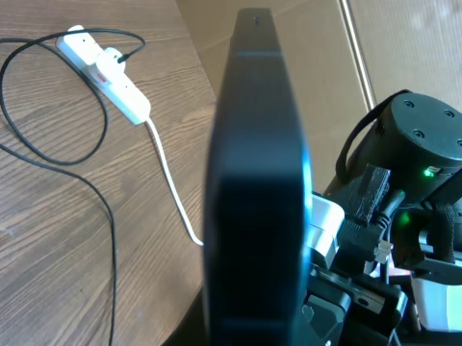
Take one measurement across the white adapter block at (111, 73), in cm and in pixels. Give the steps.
Physical size ~ 19.1 cm
Edges: (72, 35), (149, 110)
Size in pixels = sqrt((149 - 72)**2 + (110 - 35)**2) = 107 px
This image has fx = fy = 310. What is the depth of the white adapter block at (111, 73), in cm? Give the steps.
Depth = focal length * physical size / size in pixels = 310 * 19.1 / 107 = 55.3 cm
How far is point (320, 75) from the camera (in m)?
0.902
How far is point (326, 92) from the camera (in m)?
0.916
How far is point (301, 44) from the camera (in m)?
0.884
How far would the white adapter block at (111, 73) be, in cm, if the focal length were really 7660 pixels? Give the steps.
Depth = focal length * physical size / size in pixels = 7660 * 19.1 / 107 = 1367.3 cm
